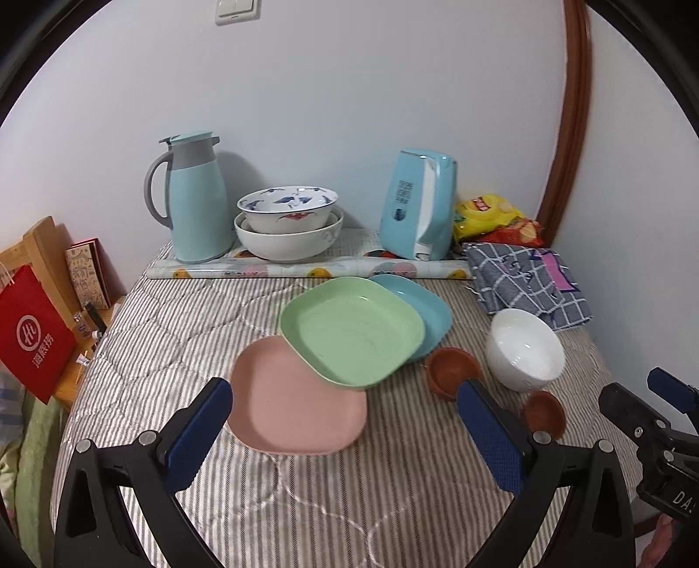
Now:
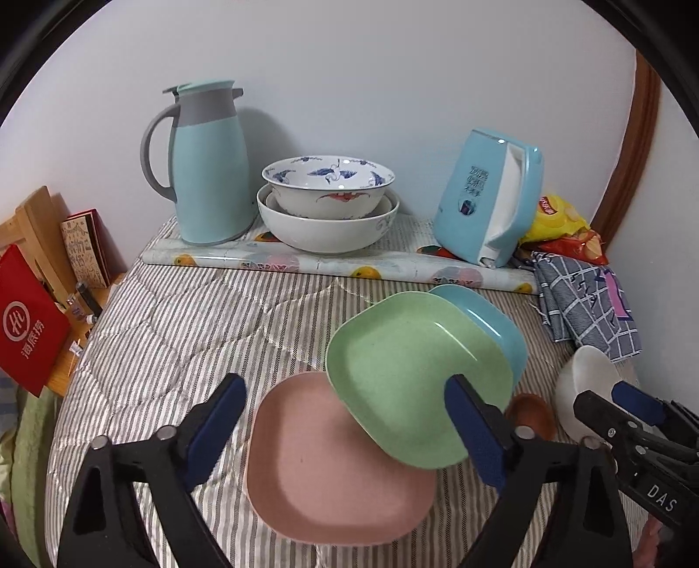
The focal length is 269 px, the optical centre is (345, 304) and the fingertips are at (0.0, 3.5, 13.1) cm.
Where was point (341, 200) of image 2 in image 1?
[295, 219]
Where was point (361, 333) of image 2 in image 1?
[307, 307]
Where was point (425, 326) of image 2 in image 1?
[356, 300]
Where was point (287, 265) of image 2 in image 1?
[258, 271]
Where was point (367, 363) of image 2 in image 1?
[312, 328]
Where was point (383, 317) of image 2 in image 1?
[323, 296]
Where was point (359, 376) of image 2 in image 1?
[308, 337]
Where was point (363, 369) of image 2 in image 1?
[311, 332]
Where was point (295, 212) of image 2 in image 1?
[263, 231]
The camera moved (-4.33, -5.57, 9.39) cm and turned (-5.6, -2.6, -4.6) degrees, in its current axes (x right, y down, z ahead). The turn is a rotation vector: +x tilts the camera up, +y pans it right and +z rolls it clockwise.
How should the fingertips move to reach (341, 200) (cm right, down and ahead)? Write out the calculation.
Match in image 1: (295, 219)
Lens distortion: too large to triangulate
Estimated depth ≈ 28.8 cm
Right of the camera ≈ -0.4 cm
Down from the camera ≈ -11.7 cm
From the fingertips = (right, down, depth) - fingertips = (-0.4, -11.7, 28.8) - (0.0, 3.5, 13.1) = (-0.4, -15.2, 15.7) cm
Would closing now pinch that exact spot? no
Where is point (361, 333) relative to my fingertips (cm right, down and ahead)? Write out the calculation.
Match in image 1: (307, 307)
Lens distortion: small
With the camera's turn undone = (307, 307) rotated by (5.6, 2.6, 4.6) degrees = (320, 278)
Disparity in y = 278 - 333 = -55 px
Pixels from centre = 278 - 304 = -26 px
Depth = (focal length * move down - pixels from centre * move ahead) / disparity = (269 * (-5.57) - (-26) * 9.39) / (-55) = (-1498.33 - (-244.14)) / (-55) = -1254.19 / (-55) = 22.8 cm
Right of the camera = (x - centre x) * depth / focal length = (361 - 345) * 22.8 / 269 = 1.4 cm
Down from the camera = (y - centre y) * depth / focal length = (333 - 304) * 22.8 / 269 = 2.5 cm
From the fingertips = (right, down, depth) - fingertips = (1.4, 2.5, 22.8) - (0.0, 3.5, 13.1) = (1.4, -1.0, 9.7) cm
Would closing now pinch that exact spot? no
